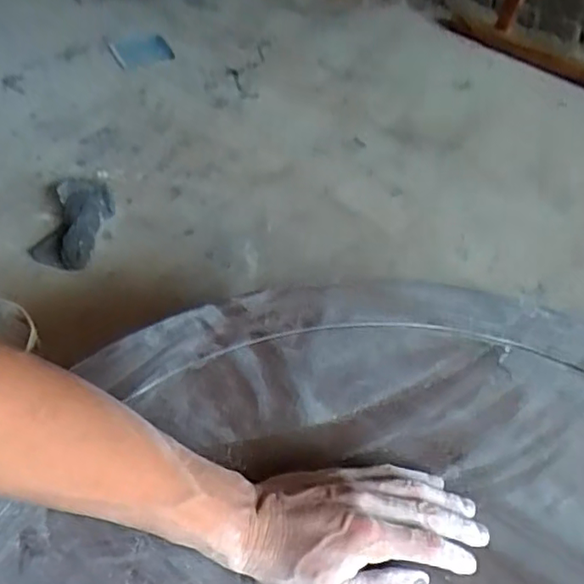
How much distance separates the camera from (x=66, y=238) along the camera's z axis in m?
0.94

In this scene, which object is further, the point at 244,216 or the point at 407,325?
the point at 244,216

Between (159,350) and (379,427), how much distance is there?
20.4cm

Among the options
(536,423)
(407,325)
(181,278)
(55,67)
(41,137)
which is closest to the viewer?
(536,423)

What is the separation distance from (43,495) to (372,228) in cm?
84.4

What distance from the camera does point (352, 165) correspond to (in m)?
1.15

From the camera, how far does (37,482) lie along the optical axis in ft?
1.00

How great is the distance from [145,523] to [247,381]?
186mm

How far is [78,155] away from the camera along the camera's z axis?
1.14 m

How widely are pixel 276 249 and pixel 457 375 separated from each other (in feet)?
1.70

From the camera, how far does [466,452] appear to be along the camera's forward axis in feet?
1.58

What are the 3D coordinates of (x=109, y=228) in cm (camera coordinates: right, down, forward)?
(-29.8, -10.3, 100.6)

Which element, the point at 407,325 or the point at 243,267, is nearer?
the point at 407,325

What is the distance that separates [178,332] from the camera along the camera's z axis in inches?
21.98

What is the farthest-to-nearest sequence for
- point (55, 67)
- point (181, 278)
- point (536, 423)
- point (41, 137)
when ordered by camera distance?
point (55, 67) → point (41, 137) → point (181, 278) → point (536, 423)

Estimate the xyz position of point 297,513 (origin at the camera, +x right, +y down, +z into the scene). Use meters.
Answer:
(0.004, 0.144, 0.399)

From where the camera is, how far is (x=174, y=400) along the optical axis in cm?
51.2

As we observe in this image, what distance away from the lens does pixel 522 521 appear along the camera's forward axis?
446mm

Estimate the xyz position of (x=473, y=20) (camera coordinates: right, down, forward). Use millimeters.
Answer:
(457, -685, 1553)

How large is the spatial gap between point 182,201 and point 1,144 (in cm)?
36.4

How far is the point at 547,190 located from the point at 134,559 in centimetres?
92.8

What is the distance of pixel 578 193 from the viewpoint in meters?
1.05
